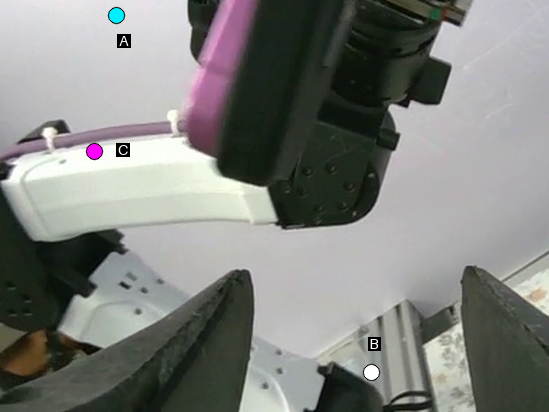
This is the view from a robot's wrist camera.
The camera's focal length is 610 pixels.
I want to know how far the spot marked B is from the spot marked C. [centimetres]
46.4
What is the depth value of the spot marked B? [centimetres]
72.5
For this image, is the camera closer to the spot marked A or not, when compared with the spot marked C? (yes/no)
no
